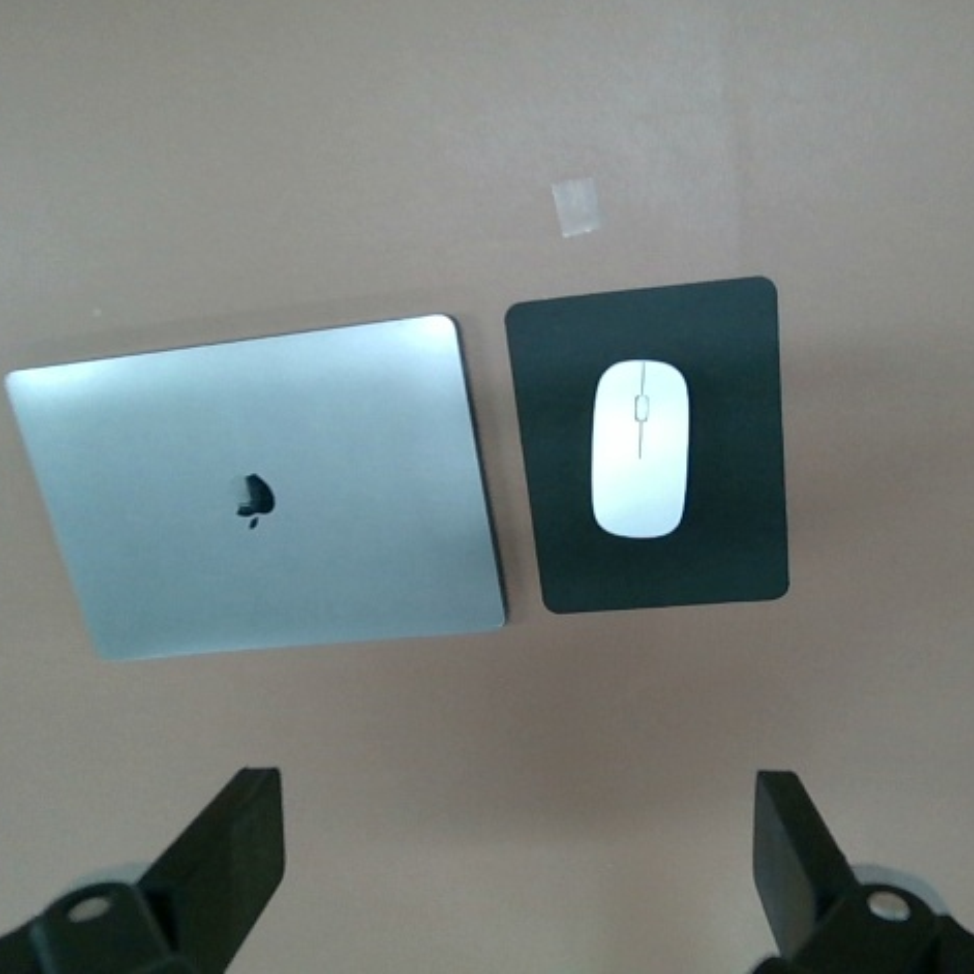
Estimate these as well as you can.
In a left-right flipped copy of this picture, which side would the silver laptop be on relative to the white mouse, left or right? right
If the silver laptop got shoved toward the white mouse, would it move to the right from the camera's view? yes
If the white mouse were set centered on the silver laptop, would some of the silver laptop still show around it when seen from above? yes
